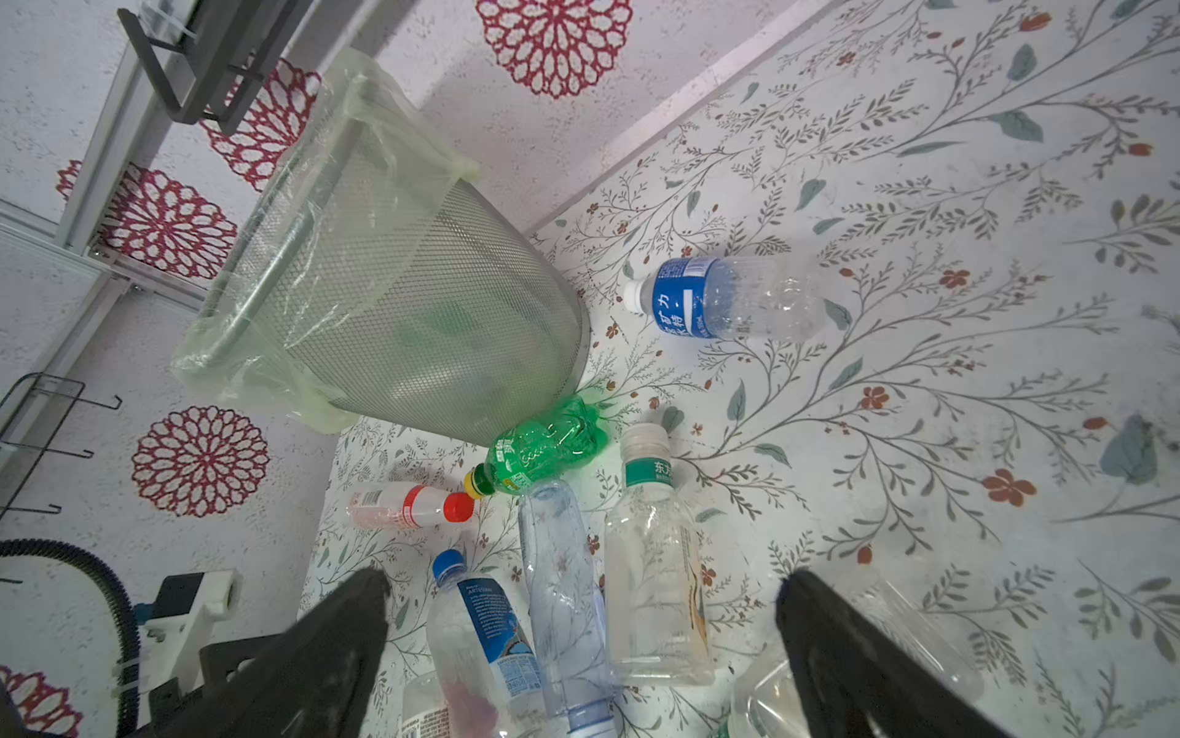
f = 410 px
Query: In this picture, how far from the camera is the green bottle @ 559,439? Report lengths in meters.
Result: It's 0.375 metres away.
Query: gripper aperture needed for the green bottle @ 559,439? Report lengths in meters.
Result: 0.054 metres, roughly.
Query: Find the depth of the blue-labelled bottle @ 682,303. Report lengths in meters.
Result: That's 0.334 metres.
